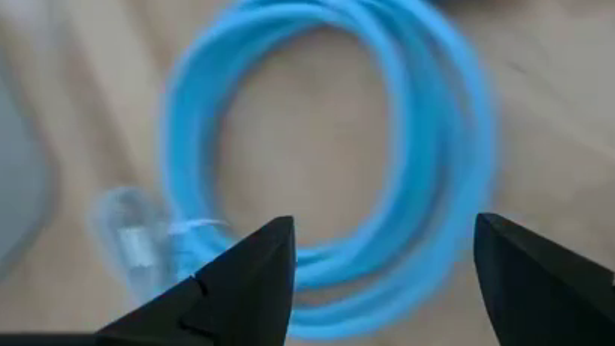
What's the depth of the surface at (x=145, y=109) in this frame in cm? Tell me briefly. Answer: Measured from the camera, the surface at (x=145, y=109) is 24.5 cm away.
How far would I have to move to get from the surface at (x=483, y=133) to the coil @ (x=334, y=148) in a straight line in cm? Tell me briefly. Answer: The surface at (x=483, y=133) and the coil @ (x=334, y=148) sit about 6.5 cm from each other.
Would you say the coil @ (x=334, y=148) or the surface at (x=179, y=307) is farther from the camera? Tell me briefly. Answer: Of the coil @ (x=334, y=148) and the surface at (x=179, y=307), the camera is farther from the coil @ (x=334, y=148).
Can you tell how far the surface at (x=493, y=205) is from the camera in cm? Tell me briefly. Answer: From the viewpoint of this photo, the surface at (x=493, y=205) is 15.8 cm away.
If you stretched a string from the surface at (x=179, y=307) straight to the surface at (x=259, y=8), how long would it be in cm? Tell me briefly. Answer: Going straight from the surface at (x=179, y=307) to the surface at (x=259, y=8) covers 14.8 cm.
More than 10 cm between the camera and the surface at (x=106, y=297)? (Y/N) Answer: Y
